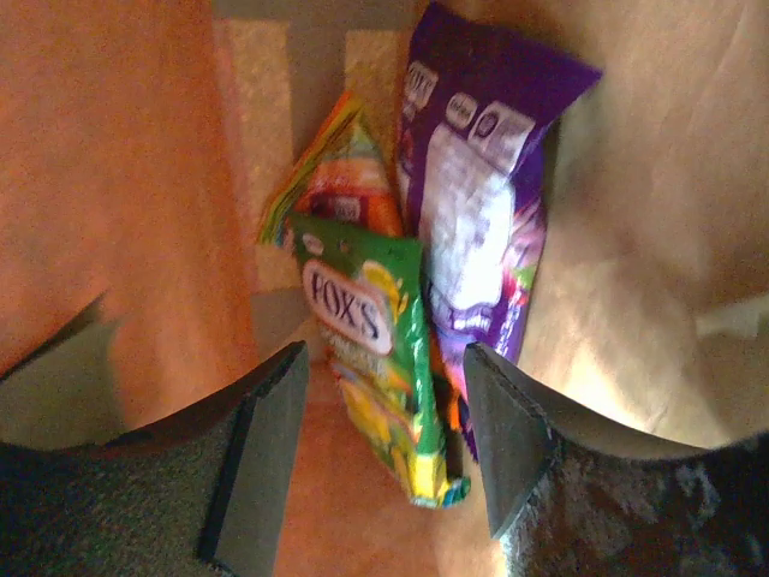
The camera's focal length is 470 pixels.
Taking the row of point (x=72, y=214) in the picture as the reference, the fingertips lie below it.
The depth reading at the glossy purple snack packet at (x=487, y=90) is 15.9 cm.
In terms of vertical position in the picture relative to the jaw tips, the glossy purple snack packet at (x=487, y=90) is further up.
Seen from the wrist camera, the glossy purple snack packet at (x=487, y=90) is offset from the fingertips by 3.4 cm right.
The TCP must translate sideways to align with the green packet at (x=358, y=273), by 1.4 cm left.
